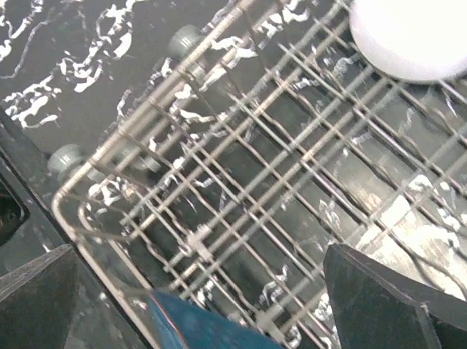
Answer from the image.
Pretend the robot grabs the rack near (234, 183) and brings it to the white bowl near (429, 13). Does the gripper carry it left or right in the frame?
(A) right
(B) left
(A)
To get to the white bowl near (429, 13), what vertical direction in the photo does the rack near (234, 183) need to move in?
(A) down
(B) up
(B)
Would a 9 cm advance of the gripper leave its fingertips short of the spot where they're even with the white bowl near (429, 13)?
(A) Yes
(B) No
(A)
